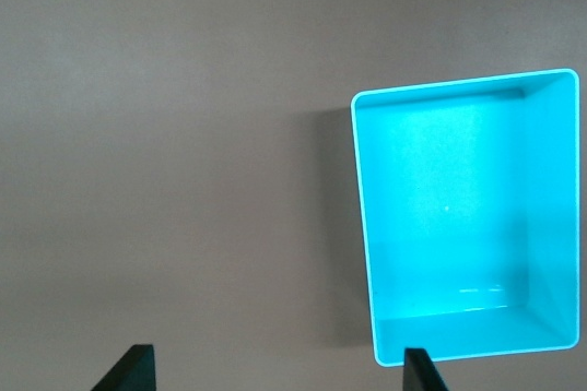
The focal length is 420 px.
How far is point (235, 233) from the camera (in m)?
0.572
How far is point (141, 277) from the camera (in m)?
0.586
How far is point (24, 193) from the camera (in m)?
0.570
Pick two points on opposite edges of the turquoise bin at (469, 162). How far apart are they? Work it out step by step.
Physical size ≈ 25.1 cm
Edge pixels: (363, 228), (579, 207)
Size in the image = √((579 − 363)² + (228 − 207)²) = 217 px
